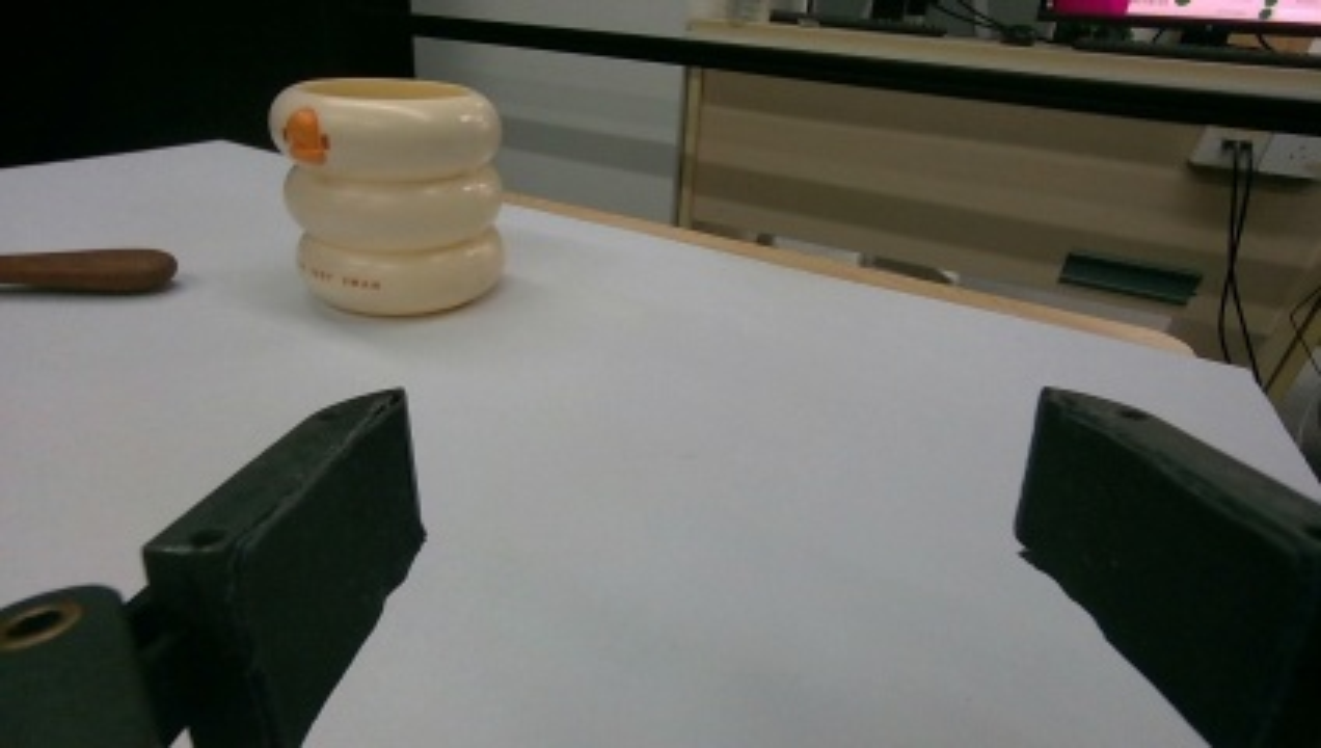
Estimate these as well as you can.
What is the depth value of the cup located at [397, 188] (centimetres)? 30.3 cm.
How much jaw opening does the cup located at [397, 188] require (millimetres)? 98 mm.
